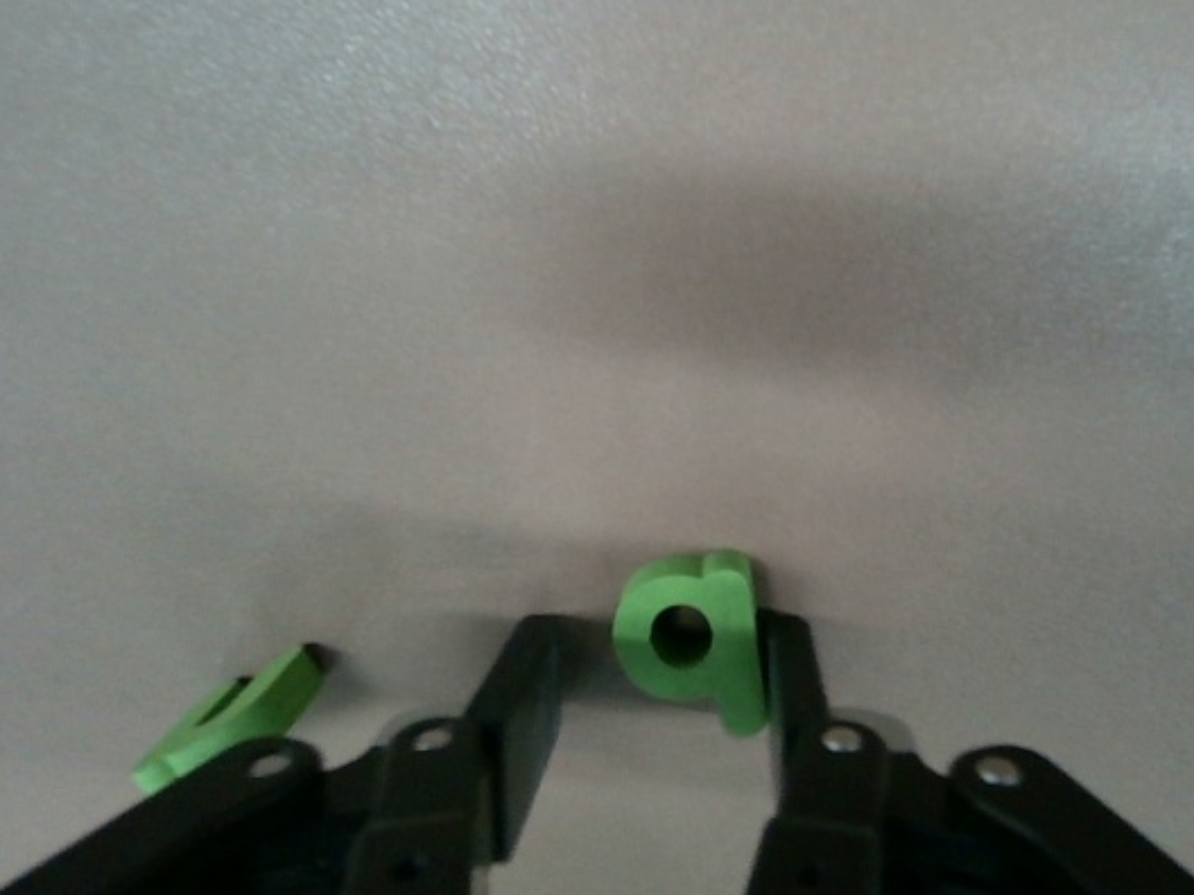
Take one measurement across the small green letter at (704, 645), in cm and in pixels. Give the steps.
Actual size: about 2.3 cm
Edges: (619, 654), (756, 641)
Size in pixels = sqrt((756 - 619)^2 + (654 - 641)^2) = 138 px
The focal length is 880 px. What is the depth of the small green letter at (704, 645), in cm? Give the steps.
Distance = focal length * actual size / size in pixels = 880 * 2.3 / 138 = 14.7 cm
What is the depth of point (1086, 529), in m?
0.152
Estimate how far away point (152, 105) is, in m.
0.135
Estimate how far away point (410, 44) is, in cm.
13.3
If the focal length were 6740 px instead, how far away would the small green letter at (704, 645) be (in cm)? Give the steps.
Distance = focal length * actual size / size in pixels = 6740 * 2.3 / 138 = 112.3 cm
